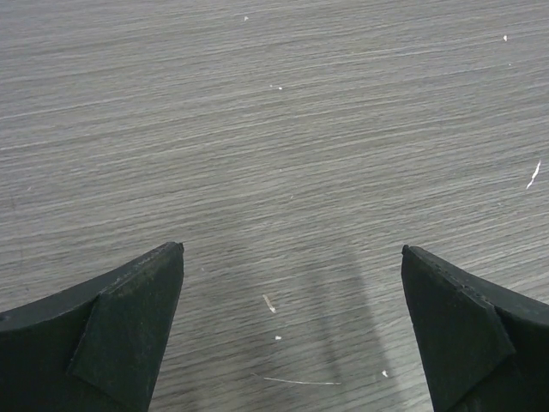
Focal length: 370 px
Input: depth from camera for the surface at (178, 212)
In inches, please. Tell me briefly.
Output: From where the picture was taken, the surface at (178, 212) is about 8.6 inches away.
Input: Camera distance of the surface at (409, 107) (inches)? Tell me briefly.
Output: Seen from the camera, the surface at (409, 107) lies at a depth of 9.8 inches.
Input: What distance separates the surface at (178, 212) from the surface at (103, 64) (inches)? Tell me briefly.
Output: Going straight from the surface at (178, 212) to the surface at (103, 64) covers 5.2 inches.
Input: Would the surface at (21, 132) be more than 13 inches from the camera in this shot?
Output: Nope
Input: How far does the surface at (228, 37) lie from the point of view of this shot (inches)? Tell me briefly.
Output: Seen from the camera, the surface at (228, 37) lies at a depth of 11.0 inches.
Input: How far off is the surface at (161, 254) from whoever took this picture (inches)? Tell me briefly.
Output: The surface at (161, 254) appears at a camera distance of 5.2 inches.
